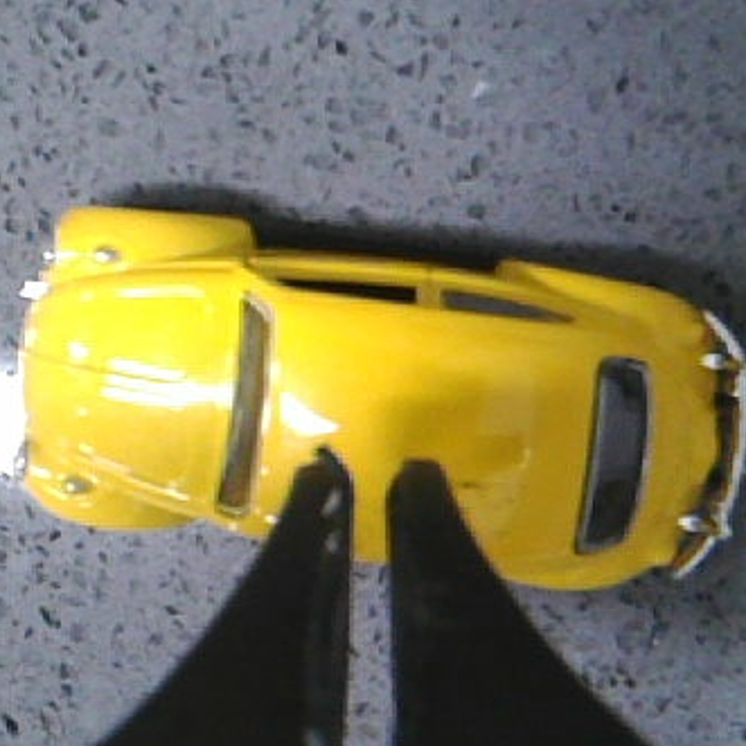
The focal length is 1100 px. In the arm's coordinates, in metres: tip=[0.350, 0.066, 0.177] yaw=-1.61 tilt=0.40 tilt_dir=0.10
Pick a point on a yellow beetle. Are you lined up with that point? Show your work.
Yellow beetle: pixel (192, 357)
Going straight down, the gripper lands at: (382, 450)
Gap right in the image ≈ -0.024 m
Gap up in the image ≈ 0.018 m
Image right, in the arm's axes = (cos(yaw), sin(yaw)) = (cos(-1.61), sin(-1.61)) = (-0.039, -0.999)
Image up, in the arm's axes = (-sin(yaw), cos(yaw)) = (0.999, -0.039)
Move = gap right × image right + gap up × image up = -0.024 × (-0.039, -0.999) + 0.018 × (0.999, -0.039) = (0.019, 0.023) m
New position = tip + move = (0.350, 0.066) + (0.019, 0.023) = (0.369, 0.089) m
Length of the move = √(0.019² + 0.023²) = 0.030 m
Lined up (within 0.02 m)? 0.030 ≥ 0.02, so no
